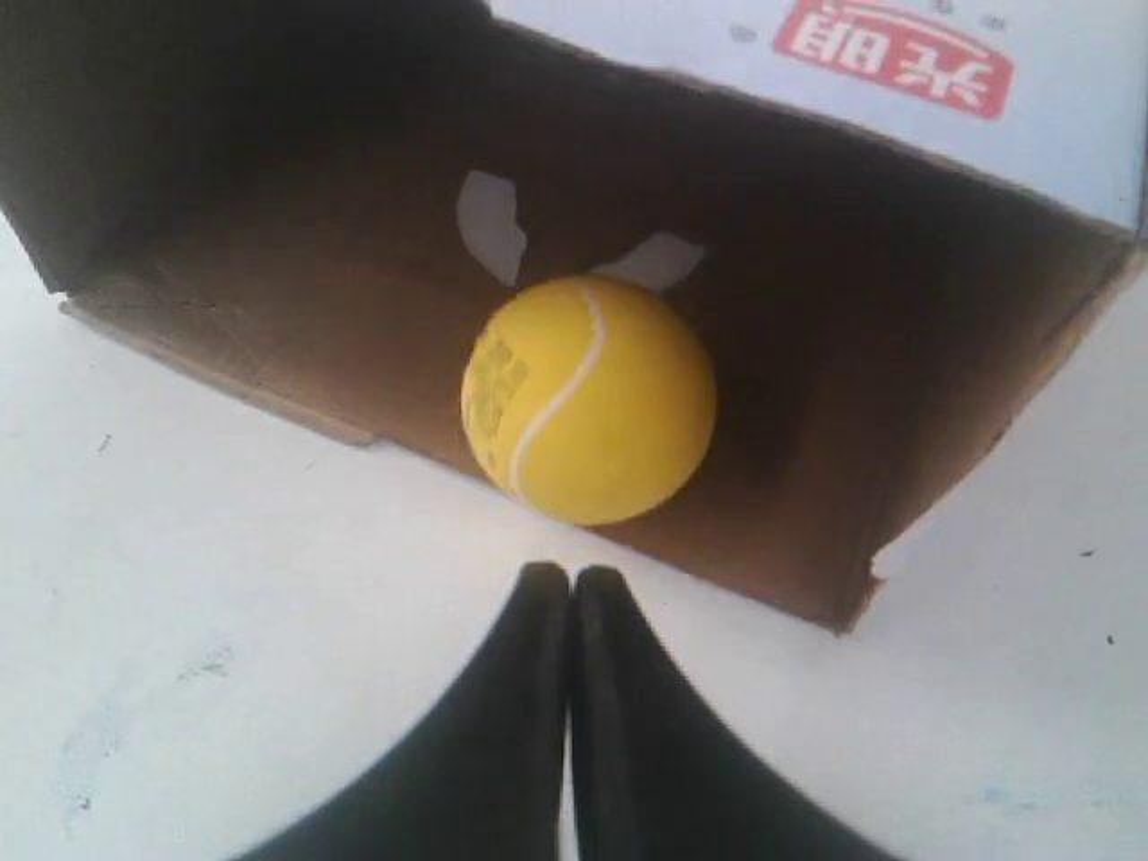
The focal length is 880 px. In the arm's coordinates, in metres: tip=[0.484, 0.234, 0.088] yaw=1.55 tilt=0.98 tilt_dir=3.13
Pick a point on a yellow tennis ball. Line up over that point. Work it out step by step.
Yellow tennis ball: pixel (591, 399)
Spot straight below the gripper: (567, 760)
Offset right in the picture ≈ 0.004 m
Offset up in the picture ≈ 0.050 m
Picture right, in the arm's axes = (cos(yaw), sin(yaw)) = (cos(1.55), sin(1.55)) = (0.021, 1.000)
Picture up, in the arm's axes = (-sin(yaw), cos(yaw)) = (-1.000, 0.021)
Move = offset right × picture right + offset up × picture up = 0.004 × (0.021, 1.000) + 0.050 × (-1.000, 0.021) = (-0.050, 0.005) m
Goal = tip + move = (0.484, 0.234) + (-0.050, 0.005) = (0.434, 0.239) m
Length of the move = √((-0.050)² + 0.005²) = 0.050 m
Lined up before the move (within 0.02 m)? 0.050 ≥ 0.02, so no
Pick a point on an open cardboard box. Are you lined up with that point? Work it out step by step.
Open cardboard box: pixel (897, 395)
Spot straight below the gripper: (567, 760)
Offset right in the picture ≈ 0.084 m
Offset up in the picture ≈ 0.087 m
Picture right, in the arm's axes = (cos(yaw), sin(yaw)) = (cos(1.55), sin(1.55)) = (0.021, 1.000)
Picture up, in the arm's axes = (-sin(yaw), cos(yaw)) = (-1.000, 0.021)
Move = offset right × picture right + offset up × picture up = 0.084 × (0.021, 1.000) + 0.087 × (-1.000, 0.021) = (-0.085, 0.086) m
Goal = tip + move = (0.484, 0.234) + (-0.085, 0.086) = (0.399, 0.320) m
Length of the move = √((-0.085)² + 0.086²) = 0.121 m
Lined up (within 0.02 m)? 0.121 ≥ 0.02, so no
